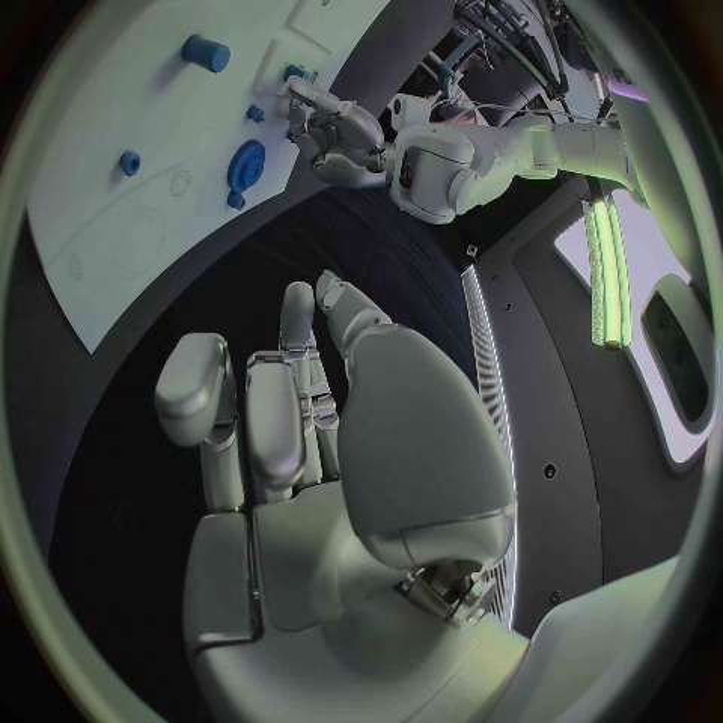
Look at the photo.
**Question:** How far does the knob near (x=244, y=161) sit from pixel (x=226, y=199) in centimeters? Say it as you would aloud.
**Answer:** six centimetres

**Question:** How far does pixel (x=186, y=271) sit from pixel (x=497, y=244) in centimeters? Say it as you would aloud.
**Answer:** three hundred twenty-nine centimetres

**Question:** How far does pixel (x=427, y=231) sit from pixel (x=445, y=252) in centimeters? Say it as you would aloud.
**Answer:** forty centimetres

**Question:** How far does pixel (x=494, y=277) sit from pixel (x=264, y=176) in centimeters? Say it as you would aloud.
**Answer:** two hundred sixty-nine centimetres

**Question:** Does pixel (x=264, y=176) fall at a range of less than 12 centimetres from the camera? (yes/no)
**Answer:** no

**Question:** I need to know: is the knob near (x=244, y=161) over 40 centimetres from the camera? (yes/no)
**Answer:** no

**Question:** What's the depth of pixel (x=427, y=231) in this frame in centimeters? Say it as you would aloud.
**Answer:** two hundred forty centimetres

